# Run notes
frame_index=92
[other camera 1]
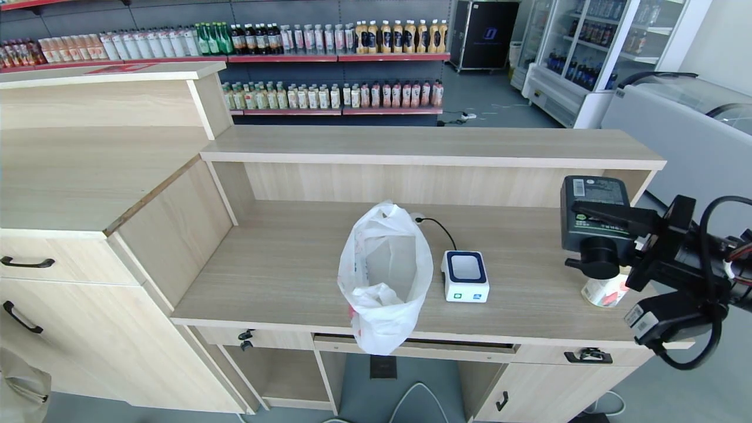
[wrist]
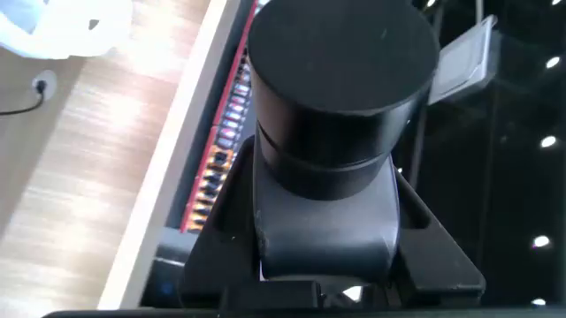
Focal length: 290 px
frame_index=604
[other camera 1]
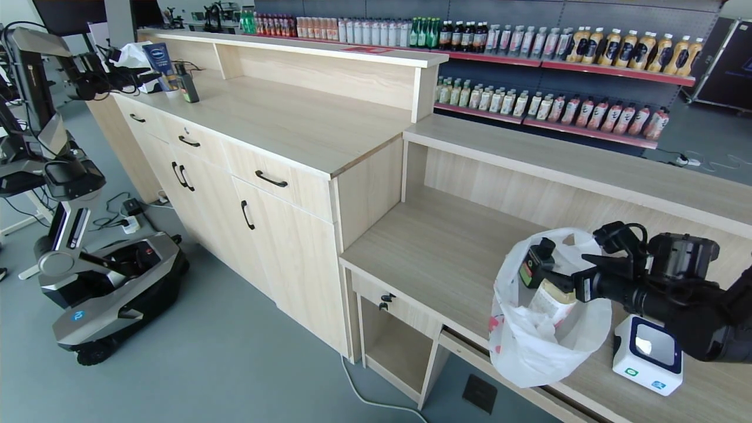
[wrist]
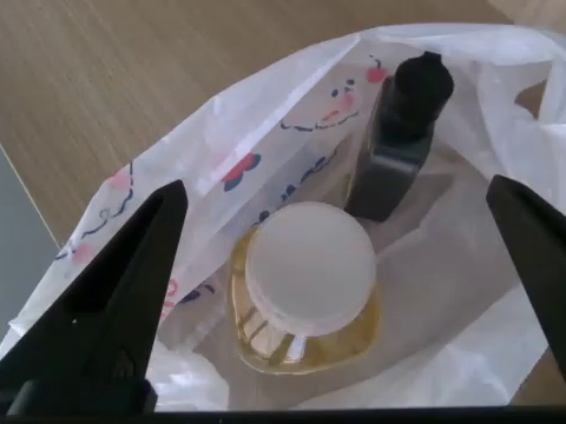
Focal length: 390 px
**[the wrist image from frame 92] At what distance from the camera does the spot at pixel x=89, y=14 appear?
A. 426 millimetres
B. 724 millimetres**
A

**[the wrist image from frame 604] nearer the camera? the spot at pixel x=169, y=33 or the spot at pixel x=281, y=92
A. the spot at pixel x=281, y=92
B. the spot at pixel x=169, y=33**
A

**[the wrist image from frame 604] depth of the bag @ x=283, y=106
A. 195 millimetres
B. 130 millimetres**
A

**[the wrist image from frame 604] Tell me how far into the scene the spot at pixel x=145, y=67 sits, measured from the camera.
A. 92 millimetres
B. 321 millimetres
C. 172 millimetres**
B

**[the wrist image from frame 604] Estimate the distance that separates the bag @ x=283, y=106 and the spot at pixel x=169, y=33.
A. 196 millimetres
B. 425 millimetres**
A

